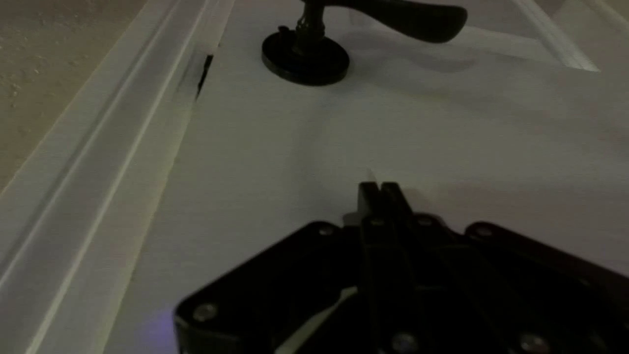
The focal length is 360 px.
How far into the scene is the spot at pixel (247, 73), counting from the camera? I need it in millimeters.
254 millimeters.

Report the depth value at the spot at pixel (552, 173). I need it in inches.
9.2 inches.

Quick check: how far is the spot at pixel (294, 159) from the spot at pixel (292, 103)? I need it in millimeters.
50 millimeters.

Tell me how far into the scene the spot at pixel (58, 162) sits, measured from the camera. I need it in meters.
0.184 meters.

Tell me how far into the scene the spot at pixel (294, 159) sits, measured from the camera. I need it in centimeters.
20.8 centimeters.

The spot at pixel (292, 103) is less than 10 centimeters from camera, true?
Nope.

